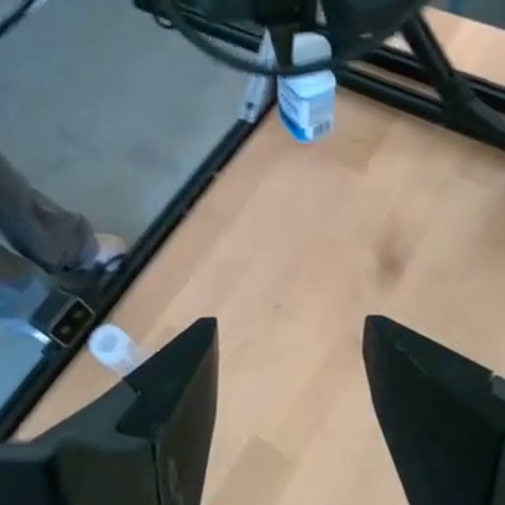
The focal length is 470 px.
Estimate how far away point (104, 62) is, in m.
1.859
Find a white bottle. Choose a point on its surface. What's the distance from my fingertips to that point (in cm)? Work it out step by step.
Where the fingertips would meet: pixel (299, 340), depth ≈ 10.9 cm
White bottle: pixel (114, 350), depth ≈ 41.7 cm
Forward = object depth - fingertip depth = 41.7 - 10.9 = 30.8 cm
Right of the fingertips ≈ -13.3 cm
Down from the fingertips ≈ 6.2 cm
Total distance = sqrt(forward^2 + right^2 + down^2) = sqrt(30.8^2 + (-13.3)^2 + 6.2^2) = 34.1 cm
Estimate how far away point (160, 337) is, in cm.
47.7
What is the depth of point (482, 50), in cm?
61.8
